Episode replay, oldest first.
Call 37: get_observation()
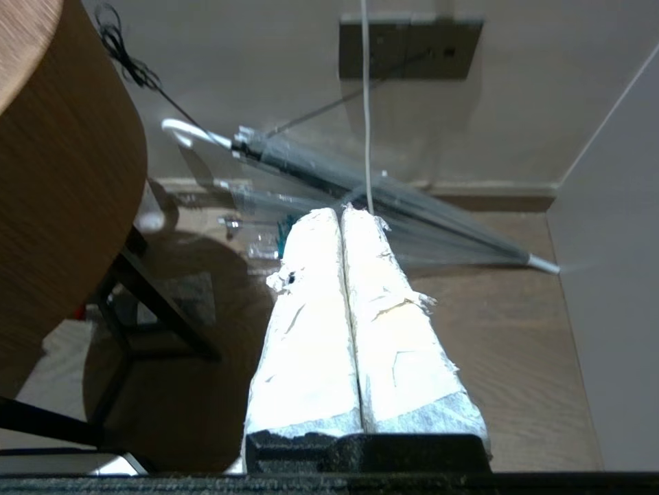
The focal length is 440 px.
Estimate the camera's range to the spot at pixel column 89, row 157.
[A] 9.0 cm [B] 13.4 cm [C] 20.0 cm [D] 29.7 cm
[D] 29.7 cm
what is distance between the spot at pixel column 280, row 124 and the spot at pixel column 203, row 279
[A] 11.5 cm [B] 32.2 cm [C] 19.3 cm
[B] 32.2 cm
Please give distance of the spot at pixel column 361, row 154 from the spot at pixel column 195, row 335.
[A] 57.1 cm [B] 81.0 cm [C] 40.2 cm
[C] 40.2 cm
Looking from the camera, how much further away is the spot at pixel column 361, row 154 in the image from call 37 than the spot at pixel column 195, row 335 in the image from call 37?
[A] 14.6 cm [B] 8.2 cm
[A] 14.6 cm
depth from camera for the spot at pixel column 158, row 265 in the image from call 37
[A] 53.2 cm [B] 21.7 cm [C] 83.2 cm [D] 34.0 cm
[C] 83.2 cm
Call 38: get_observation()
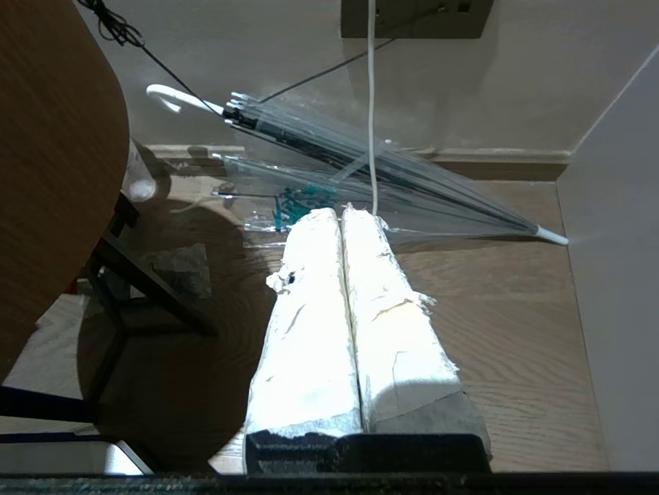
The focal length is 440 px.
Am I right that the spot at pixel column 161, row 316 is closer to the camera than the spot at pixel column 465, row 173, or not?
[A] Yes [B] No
[A] Yes
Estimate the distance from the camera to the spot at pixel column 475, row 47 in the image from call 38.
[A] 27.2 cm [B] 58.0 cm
[B] 58.0 cm
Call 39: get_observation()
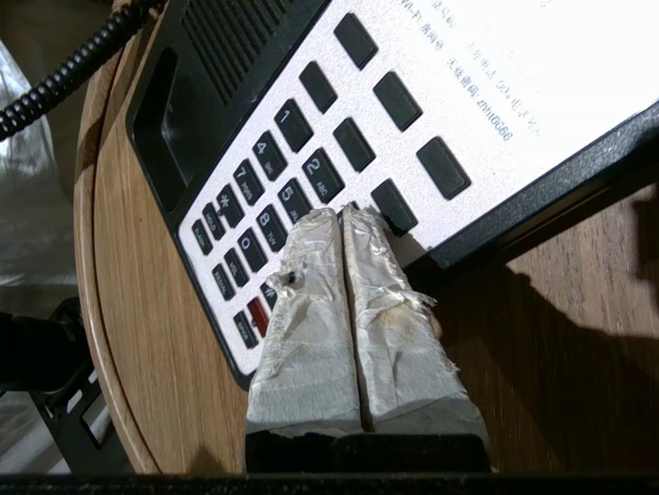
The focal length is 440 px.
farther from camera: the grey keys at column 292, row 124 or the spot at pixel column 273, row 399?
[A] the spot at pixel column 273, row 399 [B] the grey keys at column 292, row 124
[B] the grey keys at column 292, row 124
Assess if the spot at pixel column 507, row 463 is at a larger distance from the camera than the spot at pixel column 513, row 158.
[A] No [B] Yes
[B] Yes
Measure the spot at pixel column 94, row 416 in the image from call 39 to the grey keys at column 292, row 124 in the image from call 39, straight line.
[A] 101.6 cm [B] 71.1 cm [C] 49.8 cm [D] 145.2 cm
[C] 49.8 cm
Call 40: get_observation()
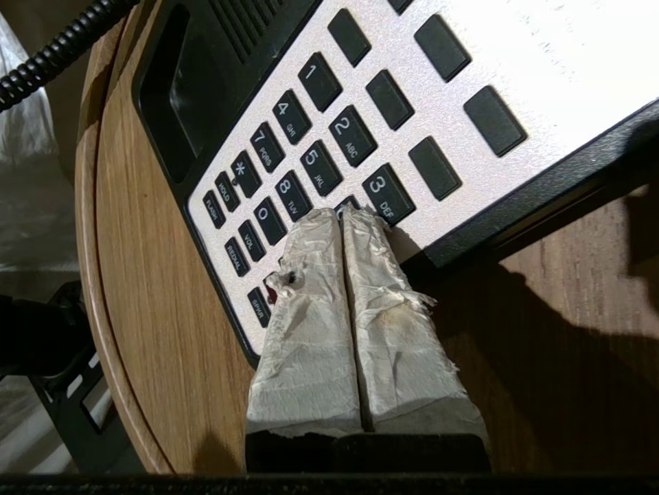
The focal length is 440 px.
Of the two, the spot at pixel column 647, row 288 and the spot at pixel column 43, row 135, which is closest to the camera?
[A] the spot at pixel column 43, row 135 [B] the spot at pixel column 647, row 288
[B] the spot at pixel column 647, row 288
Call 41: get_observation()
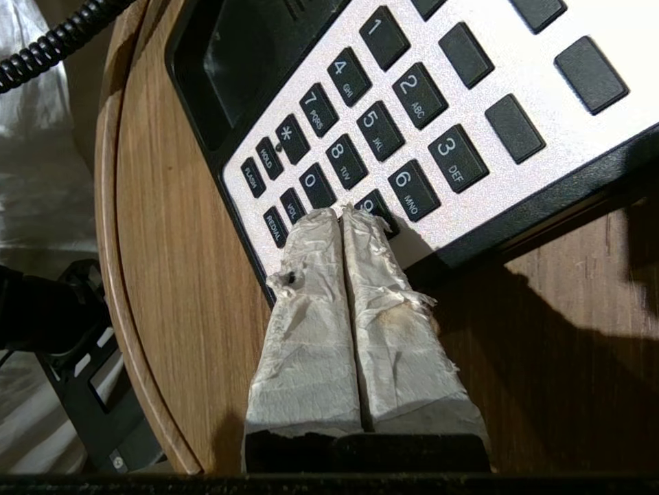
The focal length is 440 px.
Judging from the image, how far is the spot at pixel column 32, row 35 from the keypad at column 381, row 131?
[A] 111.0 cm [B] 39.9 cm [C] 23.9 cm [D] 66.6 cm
[B] 39.9 cm
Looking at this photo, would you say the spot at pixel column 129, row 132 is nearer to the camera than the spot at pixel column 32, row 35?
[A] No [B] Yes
[B] Yes
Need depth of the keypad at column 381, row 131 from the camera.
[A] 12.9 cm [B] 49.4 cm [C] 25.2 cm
[A] 12.9 cm
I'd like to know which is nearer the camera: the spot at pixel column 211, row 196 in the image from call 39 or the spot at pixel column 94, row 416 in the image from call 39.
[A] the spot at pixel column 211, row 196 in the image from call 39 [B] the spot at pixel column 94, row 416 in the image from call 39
[A] the spot at pixel column 211, row 196 in the image from call 39
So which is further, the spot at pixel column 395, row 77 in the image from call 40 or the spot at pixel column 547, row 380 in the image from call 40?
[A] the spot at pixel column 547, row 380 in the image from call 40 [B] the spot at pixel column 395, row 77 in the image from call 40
[A] the spot at pixel column 547, row 380 in the image from call 40
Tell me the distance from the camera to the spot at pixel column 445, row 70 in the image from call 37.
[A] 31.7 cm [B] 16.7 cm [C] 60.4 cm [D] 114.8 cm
[C] 60.4 cm
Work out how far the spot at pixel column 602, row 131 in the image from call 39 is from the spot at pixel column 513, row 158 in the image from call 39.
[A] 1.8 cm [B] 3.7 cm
[A] 1.8 cm
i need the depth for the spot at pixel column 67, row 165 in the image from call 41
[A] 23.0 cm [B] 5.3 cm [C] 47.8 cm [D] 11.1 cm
[C] 47.8 cm
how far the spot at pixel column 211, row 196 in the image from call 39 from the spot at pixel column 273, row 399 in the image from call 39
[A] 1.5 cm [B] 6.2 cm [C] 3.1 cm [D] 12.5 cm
[D] 12.5 cm
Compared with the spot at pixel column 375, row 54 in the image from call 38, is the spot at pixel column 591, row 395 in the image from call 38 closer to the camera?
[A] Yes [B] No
[B] No
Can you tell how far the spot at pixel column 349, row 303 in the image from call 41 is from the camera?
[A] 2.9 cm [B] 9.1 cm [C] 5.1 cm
[B] 9.1 cm
